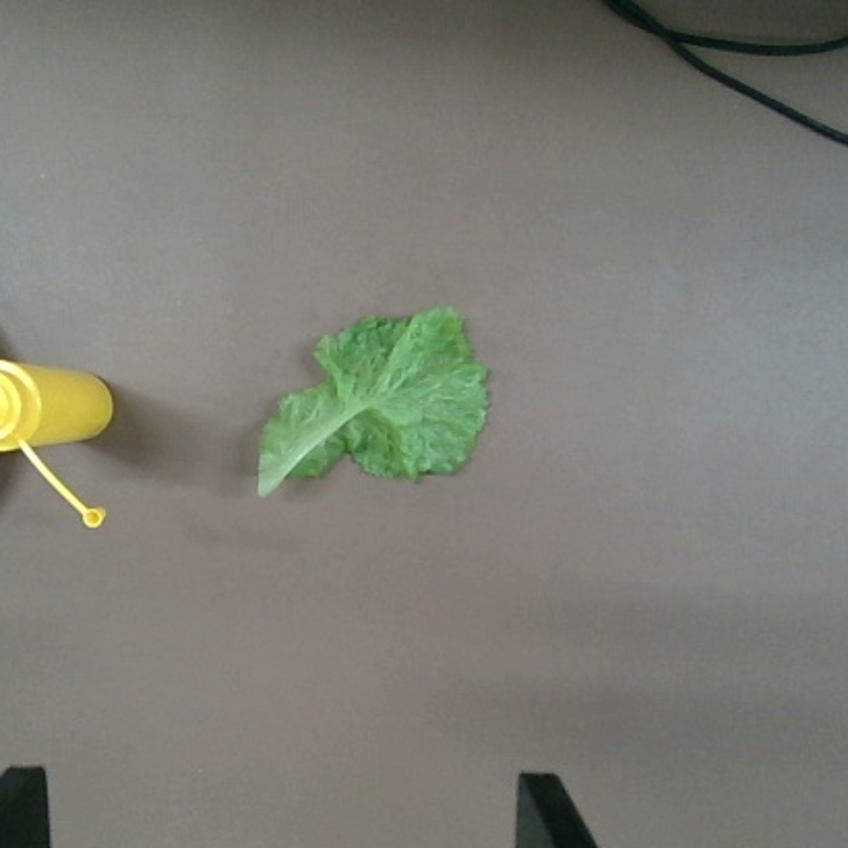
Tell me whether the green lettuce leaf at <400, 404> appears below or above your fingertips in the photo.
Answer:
In the photo, the green lettuce leaf at <400, 404> is above the fingertips.
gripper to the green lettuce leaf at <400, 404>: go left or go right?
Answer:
Right, as far as I can tell.
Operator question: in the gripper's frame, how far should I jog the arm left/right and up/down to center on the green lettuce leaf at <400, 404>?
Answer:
Move 0.053 meters to the right and 0.080 meters up.
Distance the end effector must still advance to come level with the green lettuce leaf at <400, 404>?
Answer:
0.381 meters in the pointing direction.
